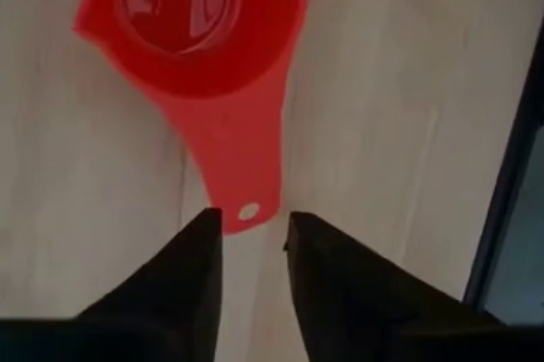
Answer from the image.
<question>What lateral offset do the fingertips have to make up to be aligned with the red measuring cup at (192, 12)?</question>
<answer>Maybe 2.2 centimetres left.</answer>
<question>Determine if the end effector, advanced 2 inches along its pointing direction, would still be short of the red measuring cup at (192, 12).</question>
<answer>yes</answer>
